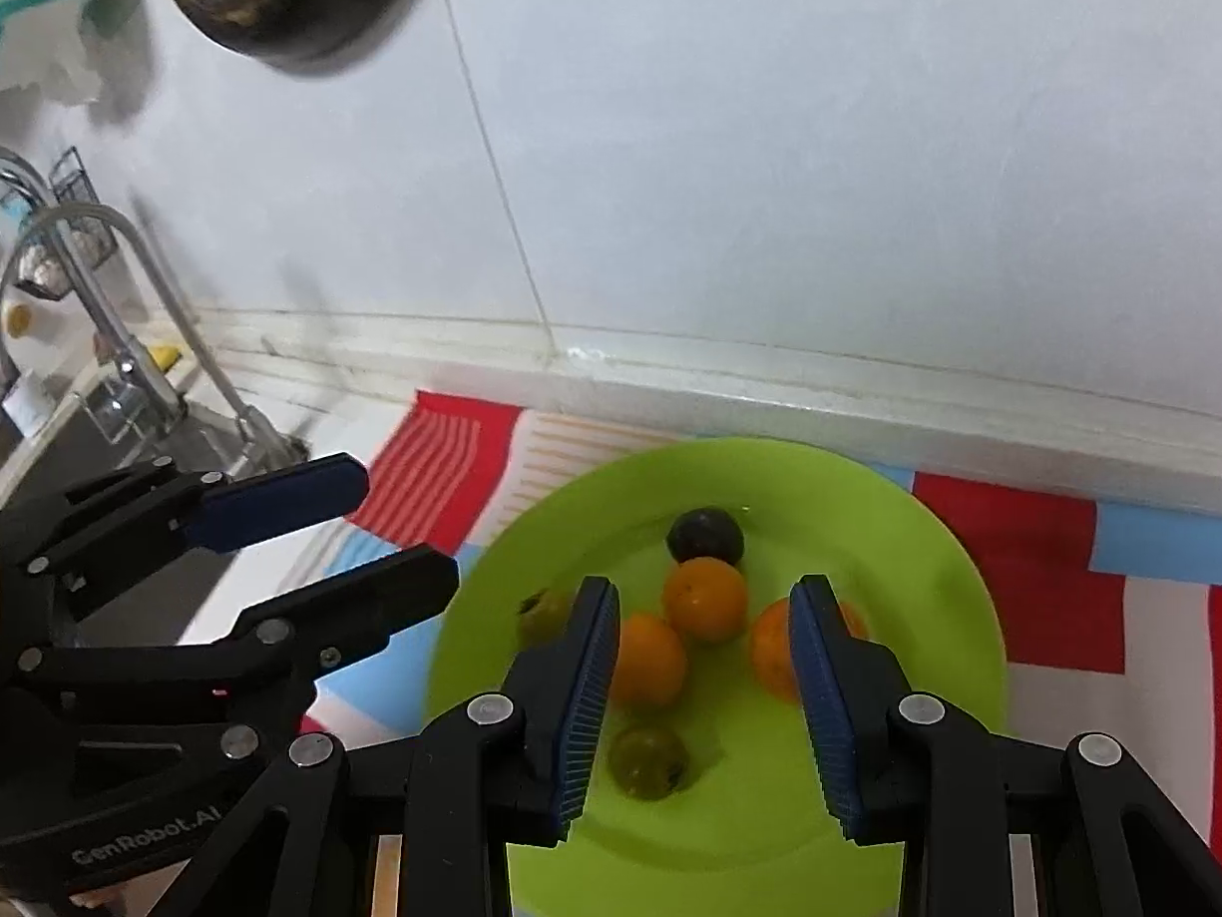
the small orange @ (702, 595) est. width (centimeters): 3
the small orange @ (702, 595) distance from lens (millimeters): 215
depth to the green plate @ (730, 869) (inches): 6
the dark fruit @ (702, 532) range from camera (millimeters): 240
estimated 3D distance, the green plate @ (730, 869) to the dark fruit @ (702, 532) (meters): 0.13
